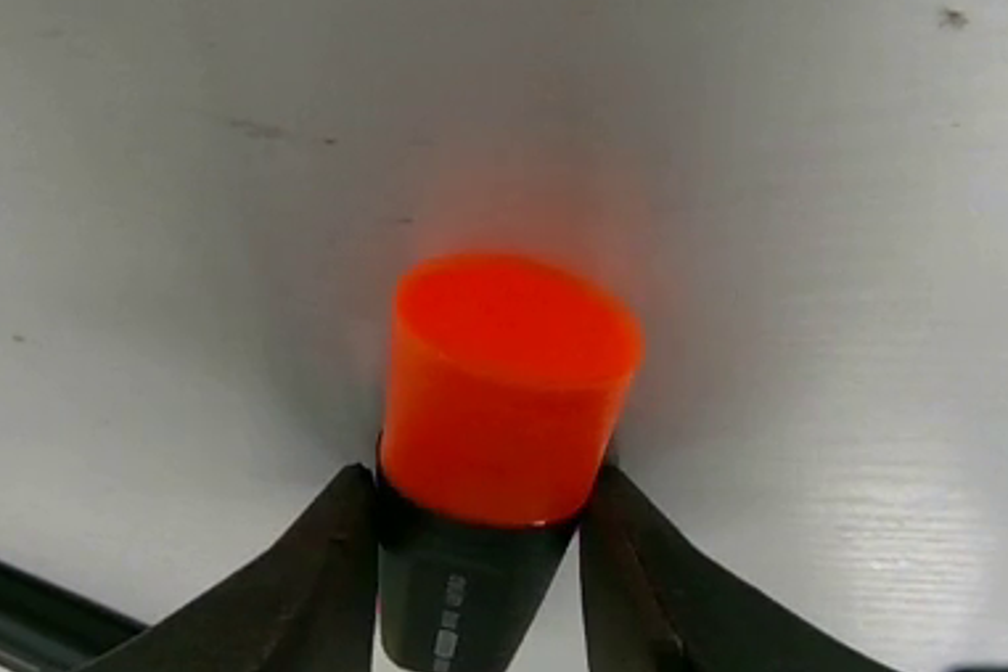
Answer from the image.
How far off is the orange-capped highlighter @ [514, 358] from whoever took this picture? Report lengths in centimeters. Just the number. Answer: 10.8
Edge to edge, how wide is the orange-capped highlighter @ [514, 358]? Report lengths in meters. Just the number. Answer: 0.026
